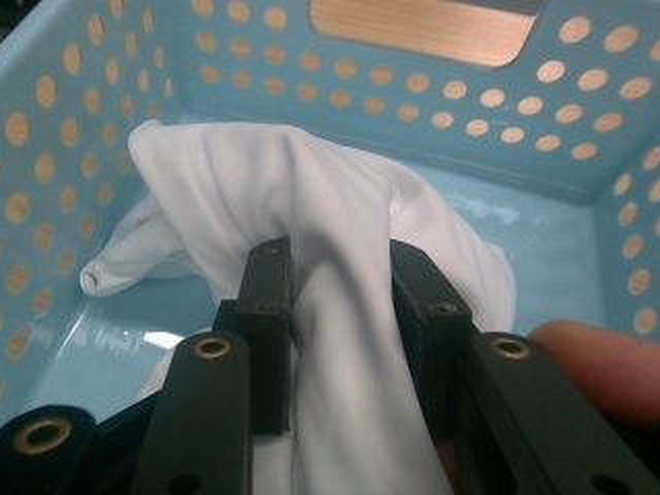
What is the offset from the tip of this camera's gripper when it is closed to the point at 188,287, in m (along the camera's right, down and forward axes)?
(-0.055, 0.009, 0.056)

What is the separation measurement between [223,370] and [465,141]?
168 mm

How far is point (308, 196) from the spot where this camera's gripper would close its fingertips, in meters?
0.024

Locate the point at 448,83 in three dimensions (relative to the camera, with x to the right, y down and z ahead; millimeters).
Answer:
(46, -65, 180)

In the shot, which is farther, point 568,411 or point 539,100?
point 539,100

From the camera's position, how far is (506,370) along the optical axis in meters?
0.065

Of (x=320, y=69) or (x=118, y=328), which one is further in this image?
(x=320, y=69)

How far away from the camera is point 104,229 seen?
16.5 centimetres

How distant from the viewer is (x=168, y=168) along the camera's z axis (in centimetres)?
9.8

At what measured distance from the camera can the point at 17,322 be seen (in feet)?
0.431

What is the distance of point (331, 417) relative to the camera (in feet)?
0.243

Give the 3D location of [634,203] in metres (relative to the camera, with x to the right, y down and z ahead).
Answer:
(0.114, -0.017, 0.176)

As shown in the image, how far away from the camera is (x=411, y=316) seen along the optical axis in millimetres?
79

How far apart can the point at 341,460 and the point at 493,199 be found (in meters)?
0.160

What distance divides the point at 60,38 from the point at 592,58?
175 millimetres

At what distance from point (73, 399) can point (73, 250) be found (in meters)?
0.051

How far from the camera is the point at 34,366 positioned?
14.2 cm

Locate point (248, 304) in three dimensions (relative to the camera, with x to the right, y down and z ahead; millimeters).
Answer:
(-14, 10, 75)

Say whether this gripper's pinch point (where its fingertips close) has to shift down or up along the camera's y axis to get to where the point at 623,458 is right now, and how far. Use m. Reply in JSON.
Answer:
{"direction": "down", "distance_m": 0.016}

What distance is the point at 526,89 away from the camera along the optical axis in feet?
0.581

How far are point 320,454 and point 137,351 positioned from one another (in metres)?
0.108

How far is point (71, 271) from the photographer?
15.1 centimetres

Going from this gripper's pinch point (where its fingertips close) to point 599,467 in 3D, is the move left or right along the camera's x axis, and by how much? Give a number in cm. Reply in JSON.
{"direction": "right", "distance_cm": 2.8}

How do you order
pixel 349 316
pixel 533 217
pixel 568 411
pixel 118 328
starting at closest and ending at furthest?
pixel 568 411, pixel 349 316, pixel 118 328, pixel 533 217

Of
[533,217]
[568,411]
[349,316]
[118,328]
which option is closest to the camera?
[568,411]

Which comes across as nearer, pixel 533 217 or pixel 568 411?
pixel 568 411

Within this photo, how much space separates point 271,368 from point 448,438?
32mm
